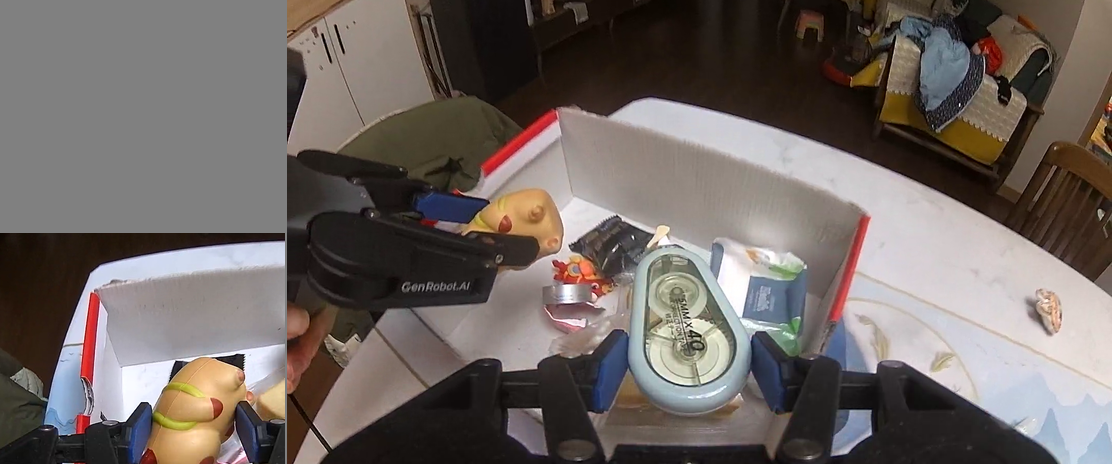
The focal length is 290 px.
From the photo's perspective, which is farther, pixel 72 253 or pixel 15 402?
pixel 72 253

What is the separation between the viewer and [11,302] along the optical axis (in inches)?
68.91

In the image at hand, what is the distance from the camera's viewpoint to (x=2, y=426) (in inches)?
18.18

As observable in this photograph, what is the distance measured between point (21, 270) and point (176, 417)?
2.156 meters

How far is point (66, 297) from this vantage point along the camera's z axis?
5.466 feet

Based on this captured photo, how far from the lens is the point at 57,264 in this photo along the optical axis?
1933 mm

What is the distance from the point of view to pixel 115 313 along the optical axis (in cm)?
27.4

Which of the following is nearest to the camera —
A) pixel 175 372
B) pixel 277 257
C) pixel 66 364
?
pixel 175 372

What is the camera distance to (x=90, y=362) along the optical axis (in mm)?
206

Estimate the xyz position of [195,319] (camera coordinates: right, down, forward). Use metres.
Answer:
(0.052, -0.028, 0.283)

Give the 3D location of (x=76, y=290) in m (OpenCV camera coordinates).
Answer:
(-0.400, -0.338, 1.688)

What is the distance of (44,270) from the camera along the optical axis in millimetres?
1920

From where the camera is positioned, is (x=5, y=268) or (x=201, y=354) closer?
(x=201, y=354)

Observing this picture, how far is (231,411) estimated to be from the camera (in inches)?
5.54

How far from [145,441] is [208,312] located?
0.179 m

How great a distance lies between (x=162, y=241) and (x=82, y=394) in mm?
1779

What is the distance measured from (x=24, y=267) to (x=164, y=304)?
80.52 inches

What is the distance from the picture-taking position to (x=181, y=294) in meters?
0.261

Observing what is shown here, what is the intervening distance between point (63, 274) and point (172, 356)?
5.558 feet

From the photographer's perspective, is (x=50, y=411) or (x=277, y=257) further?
(x=277, y=257)

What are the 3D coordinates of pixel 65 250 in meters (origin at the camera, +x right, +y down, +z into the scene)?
(-0.596, -0.724, 2.053)

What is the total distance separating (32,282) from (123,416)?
1803mm

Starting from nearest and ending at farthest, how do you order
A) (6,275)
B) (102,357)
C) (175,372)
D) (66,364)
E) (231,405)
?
(231,405) → (102,357) → (175,372) → (66,364) → (6,275)
